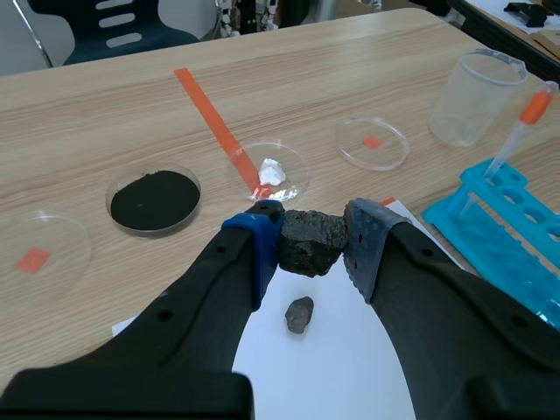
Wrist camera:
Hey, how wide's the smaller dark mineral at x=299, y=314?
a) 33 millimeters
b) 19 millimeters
b) 19 millimeters
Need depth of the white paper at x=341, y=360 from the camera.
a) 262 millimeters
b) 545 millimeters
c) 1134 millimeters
a) 262 millimeters
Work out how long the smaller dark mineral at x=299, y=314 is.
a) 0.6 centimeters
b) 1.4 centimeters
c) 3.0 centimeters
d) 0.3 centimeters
c) 3.0 centimeters
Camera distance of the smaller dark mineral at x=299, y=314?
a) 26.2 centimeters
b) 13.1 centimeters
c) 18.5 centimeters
a) 26.2 centimeters
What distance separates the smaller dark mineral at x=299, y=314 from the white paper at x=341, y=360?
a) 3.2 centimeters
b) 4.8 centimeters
b) 4.8 centimeters
